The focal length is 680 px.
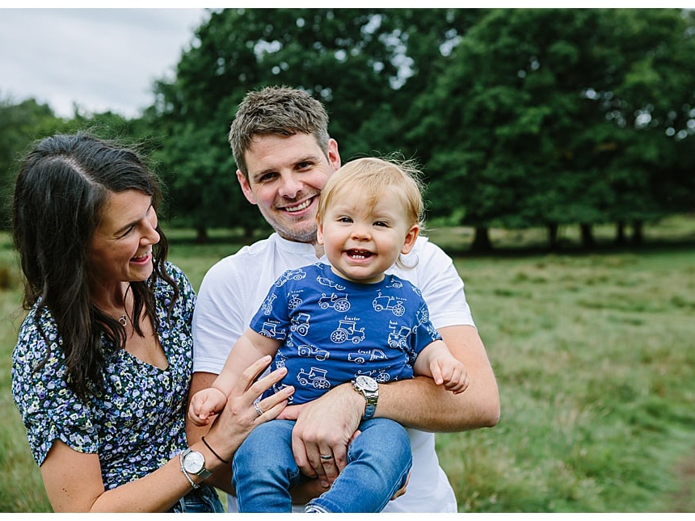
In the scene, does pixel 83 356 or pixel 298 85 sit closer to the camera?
pixel 83 356

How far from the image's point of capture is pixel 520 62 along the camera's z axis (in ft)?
75.5

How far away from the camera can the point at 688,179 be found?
24278 millimetres

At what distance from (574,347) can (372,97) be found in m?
16.0

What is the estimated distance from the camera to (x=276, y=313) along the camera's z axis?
241cm

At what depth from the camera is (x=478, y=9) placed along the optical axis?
25361mm

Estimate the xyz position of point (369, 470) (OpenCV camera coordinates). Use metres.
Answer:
(0.07, 0.65, 2.11)

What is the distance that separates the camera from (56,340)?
2.23 metres

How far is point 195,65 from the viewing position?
928 inches

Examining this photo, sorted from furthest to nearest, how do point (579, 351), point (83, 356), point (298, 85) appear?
point (298, 85) → point (579, 351) → point (83, 356)

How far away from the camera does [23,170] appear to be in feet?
7.67

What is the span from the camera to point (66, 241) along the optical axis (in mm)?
2256

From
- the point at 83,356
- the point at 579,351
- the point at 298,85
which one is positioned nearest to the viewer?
the point at 83,356

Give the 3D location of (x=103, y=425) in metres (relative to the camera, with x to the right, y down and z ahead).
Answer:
(-0.83, 0.56, 2.30)

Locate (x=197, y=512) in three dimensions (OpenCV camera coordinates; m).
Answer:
(-0.55, 0.93, 2.50)

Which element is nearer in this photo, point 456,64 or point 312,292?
point 312,292

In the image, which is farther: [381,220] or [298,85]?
[298,85]

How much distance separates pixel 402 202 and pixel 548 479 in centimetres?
416

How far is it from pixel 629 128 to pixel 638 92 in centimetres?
162

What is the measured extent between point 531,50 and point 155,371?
22261 millimetres

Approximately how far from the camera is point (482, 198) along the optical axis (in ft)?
76.4

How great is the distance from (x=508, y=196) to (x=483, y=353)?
21.5 m

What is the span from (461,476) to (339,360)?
3.54 metres
